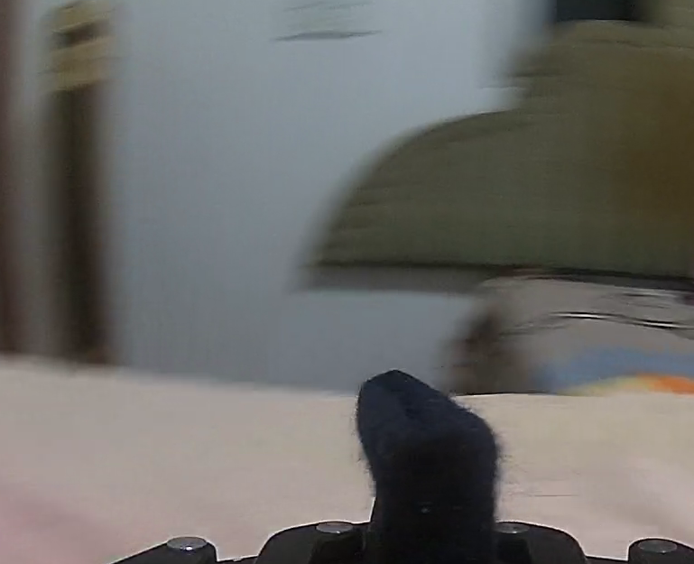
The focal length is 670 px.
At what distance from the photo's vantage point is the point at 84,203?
1224mm

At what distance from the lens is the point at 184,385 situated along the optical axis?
2.075 ft

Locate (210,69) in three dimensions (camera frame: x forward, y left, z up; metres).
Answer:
(1.374, 0.296, 0.452)

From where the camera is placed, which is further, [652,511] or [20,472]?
[20,472]

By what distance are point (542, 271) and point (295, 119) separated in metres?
0.603

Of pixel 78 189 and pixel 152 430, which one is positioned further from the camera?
pixel 78 189

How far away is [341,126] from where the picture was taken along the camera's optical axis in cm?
137.7

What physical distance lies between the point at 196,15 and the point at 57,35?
12.69 inches

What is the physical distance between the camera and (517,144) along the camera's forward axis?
1319 mm

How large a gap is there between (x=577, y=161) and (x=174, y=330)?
0.939m

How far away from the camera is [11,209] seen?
145.9 cm

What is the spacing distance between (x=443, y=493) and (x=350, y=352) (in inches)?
54.31

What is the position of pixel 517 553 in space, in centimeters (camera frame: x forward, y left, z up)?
(9.1, -2.5, -4.0)

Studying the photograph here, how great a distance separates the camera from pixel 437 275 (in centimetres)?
141.4

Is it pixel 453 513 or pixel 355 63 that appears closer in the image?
pixel 453 513

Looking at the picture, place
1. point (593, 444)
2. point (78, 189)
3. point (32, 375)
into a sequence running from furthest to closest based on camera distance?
point (78, 189), point (32, 375), point (593, 444)

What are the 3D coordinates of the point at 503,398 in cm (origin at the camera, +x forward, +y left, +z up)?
(61.0, -14.5, -10.8)

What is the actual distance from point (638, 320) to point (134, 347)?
1078 millimetres

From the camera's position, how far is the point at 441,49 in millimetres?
1342

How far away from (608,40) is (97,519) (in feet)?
4.230

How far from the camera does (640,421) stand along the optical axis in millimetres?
539

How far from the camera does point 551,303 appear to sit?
1.094 metres

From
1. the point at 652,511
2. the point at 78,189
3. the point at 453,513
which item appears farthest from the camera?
the point at 78,189
